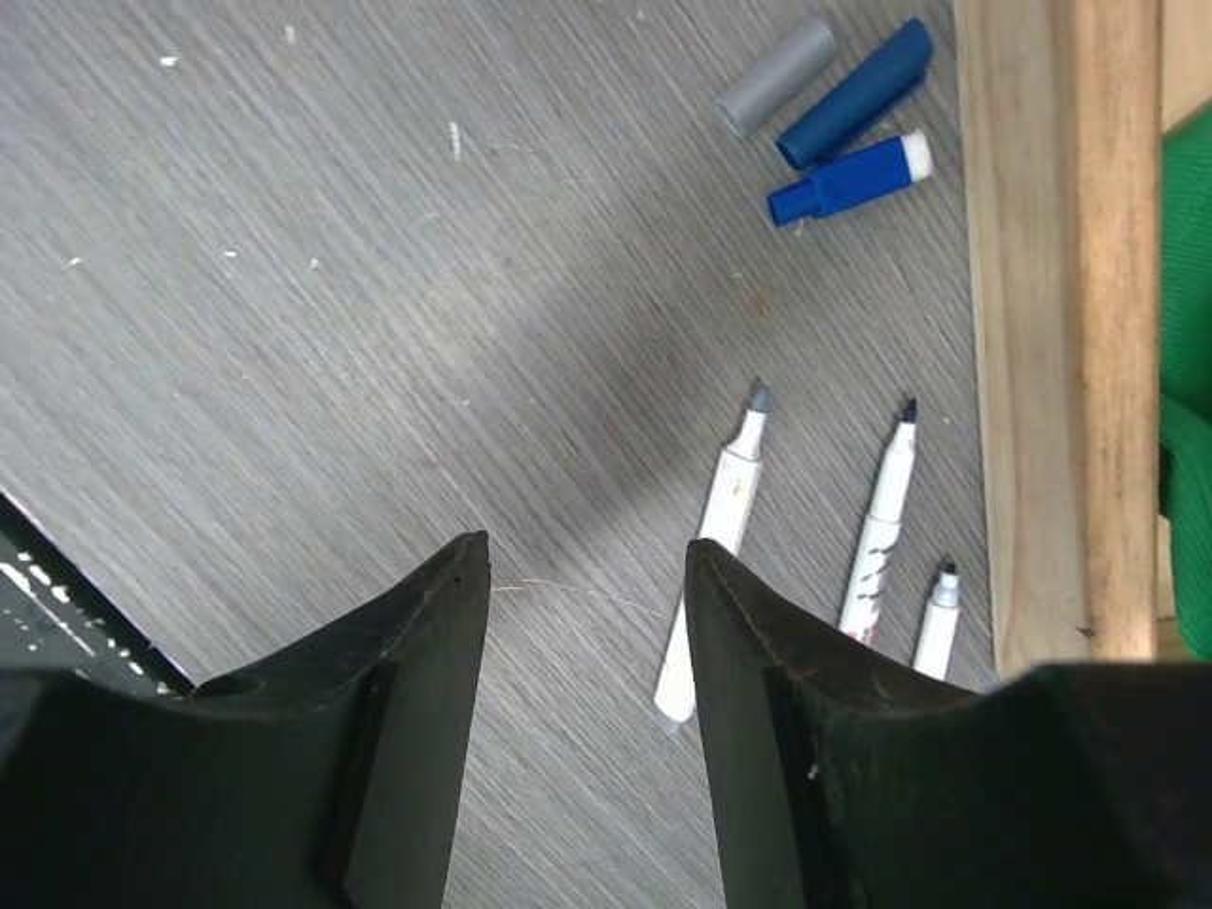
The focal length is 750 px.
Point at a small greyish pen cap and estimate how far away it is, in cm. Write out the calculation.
Location: (777, 76)
Edges: (762, 58), (794, 95)
Apparent span = sqrt((794 - 762)^2 + (95 - 58)^2) = 49 px
Actual span: about 1.2 cm
Depth = focal length * actual span / apparent span = 750 * 1.2 / 49 = 18.4 cm
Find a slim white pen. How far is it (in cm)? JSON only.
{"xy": [730, 500], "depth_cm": 21.6}
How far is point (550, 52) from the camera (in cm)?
19.0
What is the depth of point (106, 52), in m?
0.19
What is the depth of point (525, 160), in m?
0.20
